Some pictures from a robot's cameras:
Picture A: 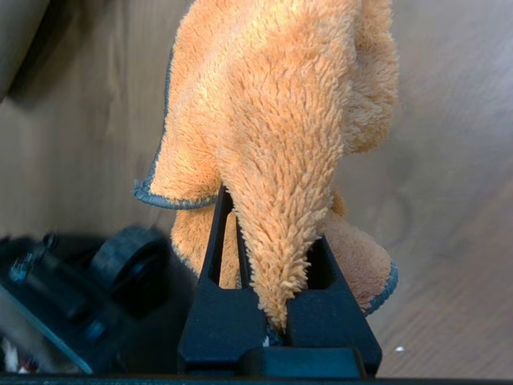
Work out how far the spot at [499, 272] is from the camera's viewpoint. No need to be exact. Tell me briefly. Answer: I'd say 33 cm.
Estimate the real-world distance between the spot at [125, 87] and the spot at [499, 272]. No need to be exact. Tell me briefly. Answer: My estimate is 50 cm.
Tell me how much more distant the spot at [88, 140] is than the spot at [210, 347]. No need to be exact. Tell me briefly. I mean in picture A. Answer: by 50 cm
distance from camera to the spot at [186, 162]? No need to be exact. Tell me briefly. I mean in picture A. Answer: I'd estimate 11 cm.
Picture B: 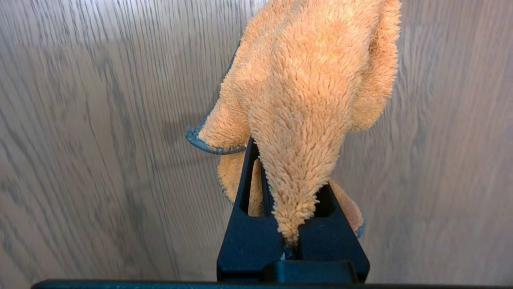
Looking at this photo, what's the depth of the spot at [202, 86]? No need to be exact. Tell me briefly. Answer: 29 cm, roughly.
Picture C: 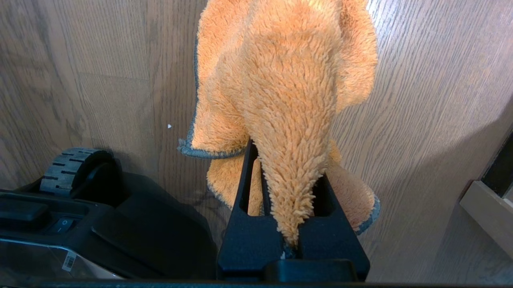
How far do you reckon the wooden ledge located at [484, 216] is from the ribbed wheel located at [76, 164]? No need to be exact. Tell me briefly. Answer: ~66 cm
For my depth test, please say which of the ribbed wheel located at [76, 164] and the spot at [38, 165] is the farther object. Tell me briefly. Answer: The spot at [38, 165] is the more distant one.
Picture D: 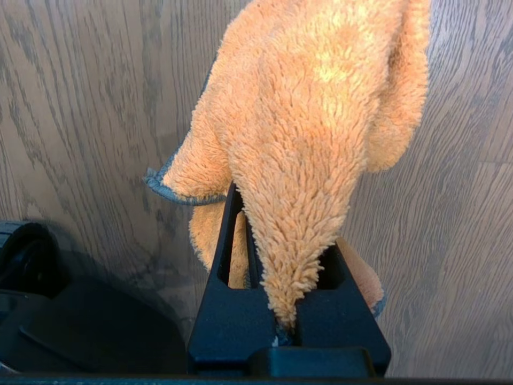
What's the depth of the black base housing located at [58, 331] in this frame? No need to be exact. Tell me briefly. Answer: It's 35 cm away.
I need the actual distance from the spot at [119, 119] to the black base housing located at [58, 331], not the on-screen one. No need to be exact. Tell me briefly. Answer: I'd say 25 cm.
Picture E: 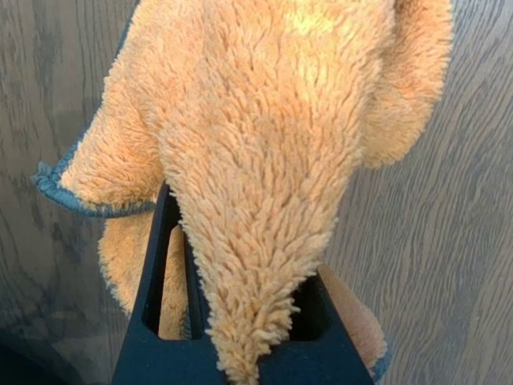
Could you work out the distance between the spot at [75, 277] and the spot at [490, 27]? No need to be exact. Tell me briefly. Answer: I get 40 cm.
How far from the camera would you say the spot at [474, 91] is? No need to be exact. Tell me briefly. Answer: It's 40 cm away.
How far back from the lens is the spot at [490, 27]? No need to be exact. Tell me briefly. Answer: Depth: 38 cm.
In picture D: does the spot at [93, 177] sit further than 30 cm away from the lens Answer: yes
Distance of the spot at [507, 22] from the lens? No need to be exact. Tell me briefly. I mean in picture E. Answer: Somewhere near 38 cm.
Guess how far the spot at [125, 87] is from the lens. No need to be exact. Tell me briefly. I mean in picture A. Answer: Roughly 49 cm from the viewpoint.
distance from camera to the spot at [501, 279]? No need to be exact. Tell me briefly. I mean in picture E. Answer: Around 47 cm.
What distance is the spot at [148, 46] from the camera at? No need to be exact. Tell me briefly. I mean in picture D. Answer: The camera is 38 cm from the spot at [148, 46].
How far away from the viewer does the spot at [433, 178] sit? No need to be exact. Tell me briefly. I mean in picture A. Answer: 33 cm, roughly.
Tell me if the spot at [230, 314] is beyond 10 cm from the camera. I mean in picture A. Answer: no
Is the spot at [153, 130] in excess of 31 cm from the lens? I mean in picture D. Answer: yes
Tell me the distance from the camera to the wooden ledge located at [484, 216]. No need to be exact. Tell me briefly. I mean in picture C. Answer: Maybe 40 cm.
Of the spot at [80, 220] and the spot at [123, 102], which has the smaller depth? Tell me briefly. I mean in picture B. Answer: That's the spot at [123, 102].
